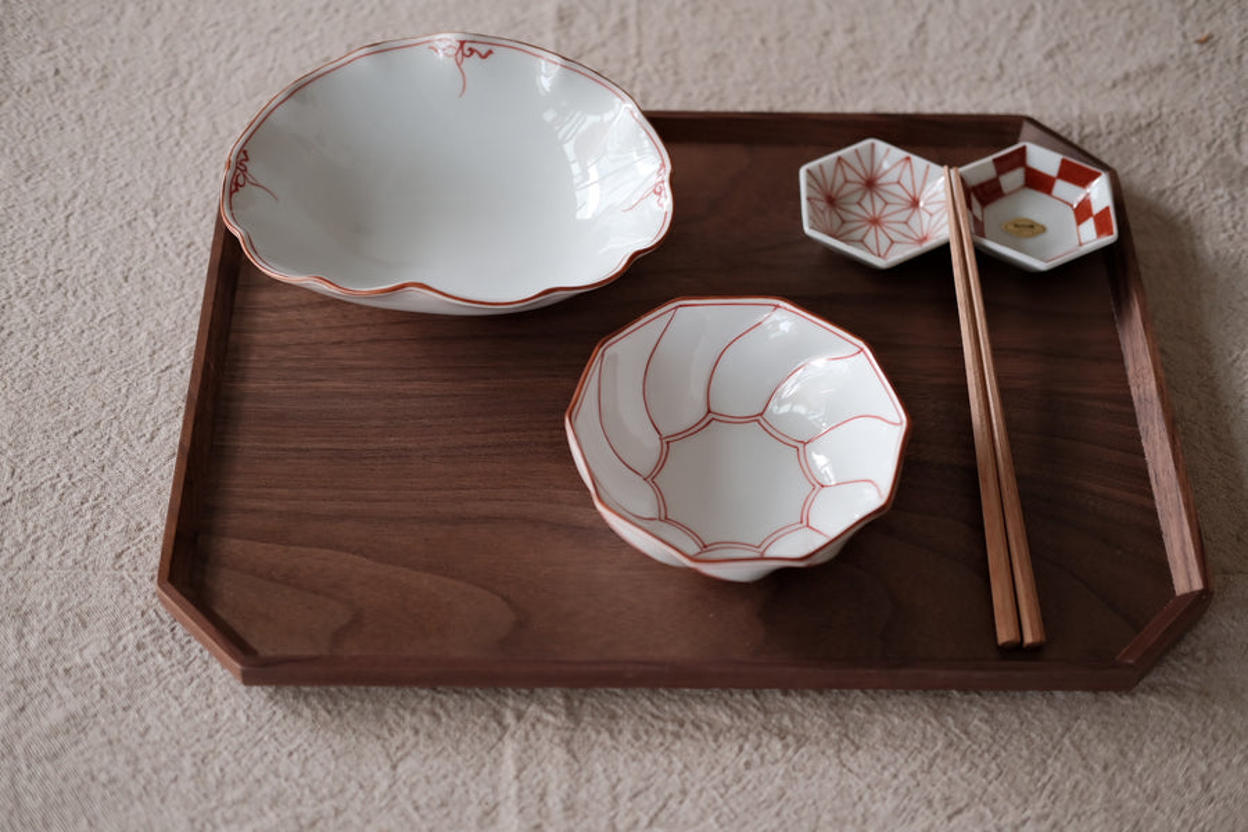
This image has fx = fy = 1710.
Q: Estimate depth: the white ceramic bowl at [449, 176]. Answer in a sentence.
A: That's 0.781 m.
Q: camera to the wooden octagonal tray at [516, 553] distance pls
Tell me briefly.
A: Close to 0.674 m.
Q: what is distance of the pair of chopsticks at [990, 441] to the camera
Answer in a sentence.
A: Its depth is about 0.693 m.
Q: how far behind point [608, 412], depth-wise, is point [1202, 211]? Answer in a sentence.
A: My estimate is 0.146 m.
Q: Please tell me the depth of point [972, 705] as seen from the camera. Tell me briefly.
A: Approximately 0.677 m.
